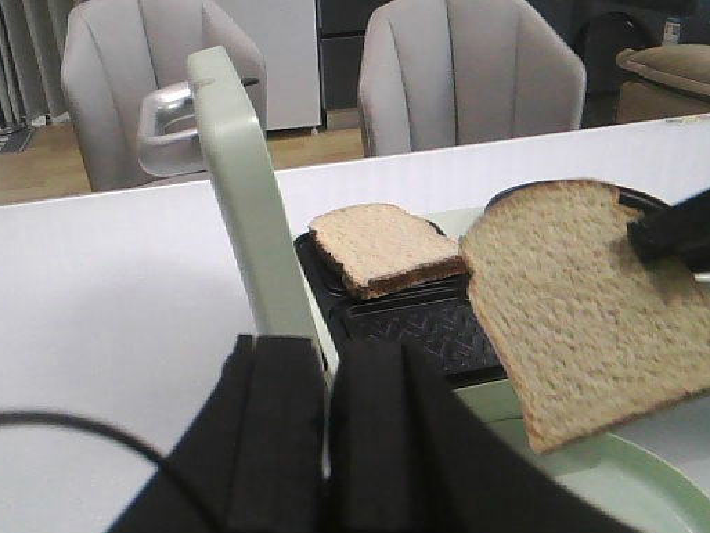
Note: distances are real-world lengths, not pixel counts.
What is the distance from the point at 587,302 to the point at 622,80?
173.2 centimetres

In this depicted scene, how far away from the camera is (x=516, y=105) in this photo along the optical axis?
1.436m

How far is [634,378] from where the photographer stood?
0.329 m

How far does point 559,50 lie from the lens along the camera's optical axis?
1.365 metres

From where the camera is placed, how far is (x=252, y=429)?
0.089m

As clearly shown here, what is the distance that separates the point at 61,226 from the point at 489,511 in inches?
32.28

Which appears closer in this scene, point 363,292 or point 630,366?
point 630,366

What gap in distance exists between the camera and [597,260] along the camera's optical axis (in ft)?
1.190

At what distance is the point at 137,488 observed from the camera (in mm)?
448

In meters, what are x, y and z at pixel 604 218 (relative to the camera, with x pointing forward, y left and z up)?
(0.374, -0.135, 0.027)

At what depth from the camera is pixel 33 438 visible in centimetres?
49.0

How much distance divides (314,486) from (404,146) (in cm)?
136.2

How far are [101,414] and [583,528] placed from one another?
1.637ft

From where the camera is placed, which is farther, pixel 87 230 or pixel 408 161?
pixel 408 161

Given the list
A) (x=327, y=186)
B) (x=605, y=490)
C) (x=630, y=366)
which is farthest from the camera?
(x=327, y=186)

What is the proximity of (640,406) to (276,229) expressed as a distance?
191 millimetres

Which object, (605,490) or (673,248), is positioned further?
(605,490)

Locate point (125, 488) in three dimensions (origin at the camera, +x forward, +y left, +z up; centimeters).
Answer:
(44.8, 14.9, -14.3)

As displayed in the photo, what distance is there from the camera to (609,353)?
1.110ft

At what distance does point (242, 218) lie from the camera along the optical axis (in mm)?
338

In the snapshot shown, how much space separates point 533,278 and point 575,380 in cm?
5.9

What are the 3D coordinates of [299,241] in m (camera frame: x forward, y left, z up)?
(0.617, 0.051, 0.023)

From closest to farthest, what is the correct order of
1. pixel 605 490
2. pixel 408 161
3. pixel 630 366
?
pixel 630 366, pixel 605 490, pixel 408 161
